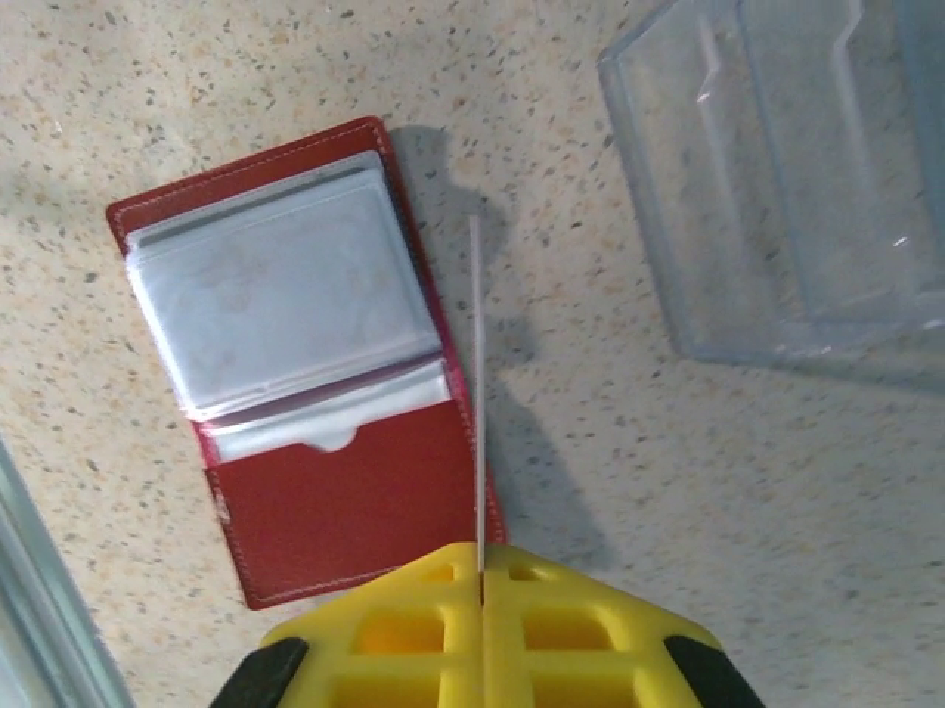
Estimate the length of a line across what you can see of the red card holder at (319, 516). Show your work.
Physical size ≈ 9.7 cm
Opposite edges: (185, 410), (445, 322)
Size in pixels = √((445 − 185)² + (410 − 322)²) = 274 px
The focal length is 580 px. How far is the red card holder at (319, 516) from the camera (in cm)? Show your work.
Distance = focal length × physical size / size in pixels = 580 × 9.7 / 274 = 20.5 cm
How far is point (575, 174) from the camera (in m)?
0.196
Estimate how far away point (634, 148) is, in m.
0.193
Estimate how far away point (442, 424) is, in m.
0.206
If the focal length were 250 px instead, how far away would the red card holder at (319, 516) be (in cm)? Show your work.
Distance = focal length × physical size / size in pixels = 250 × 9.7 / 274 = 8.9 cm
